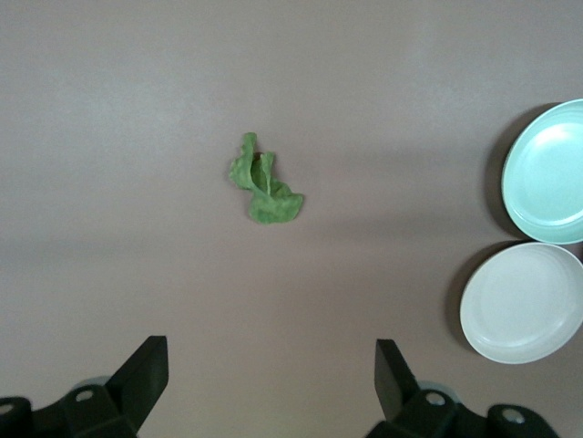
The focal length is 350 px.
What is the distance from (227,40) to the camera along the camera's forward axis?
440 millimetres

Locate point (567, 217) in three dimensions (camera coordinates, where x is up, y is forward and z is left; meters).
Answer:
(0.008, 0.506, -0.395)

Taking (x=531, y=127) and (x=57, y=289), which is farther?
(x=57, y=289)

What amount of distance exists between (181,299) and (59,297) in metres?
0.177

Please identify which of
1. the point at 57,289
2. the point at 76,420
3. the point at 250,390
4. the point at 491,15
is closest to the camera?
the point at 76,420

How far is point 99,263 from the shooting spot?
502 mm

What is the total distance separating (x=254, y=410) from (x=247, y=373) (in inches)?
2.76

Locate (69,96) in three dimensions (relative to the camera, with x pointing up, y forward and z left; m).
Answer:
(0.161, 0.446, 0.286)

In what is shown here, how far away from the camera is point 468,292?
1.712 ft

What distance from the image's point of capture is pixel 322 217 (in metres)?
0.503

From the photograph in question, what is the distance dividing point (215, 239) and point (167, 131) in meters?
0.159

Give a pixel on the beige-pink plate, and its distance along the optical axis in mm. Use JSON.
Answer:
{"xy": [524, 303], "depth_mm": 541}

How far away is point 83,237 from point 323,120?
0.371 metres

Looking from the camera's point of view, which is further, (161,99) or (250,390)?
(250,390)

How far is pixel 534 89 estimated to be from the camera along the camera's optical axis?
47.3 centimetres

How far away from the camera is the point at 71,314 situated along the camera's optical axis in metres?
0.519

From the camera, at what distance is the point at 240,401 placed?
0.569 meters

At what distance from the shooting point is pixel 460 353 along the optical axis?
567mm
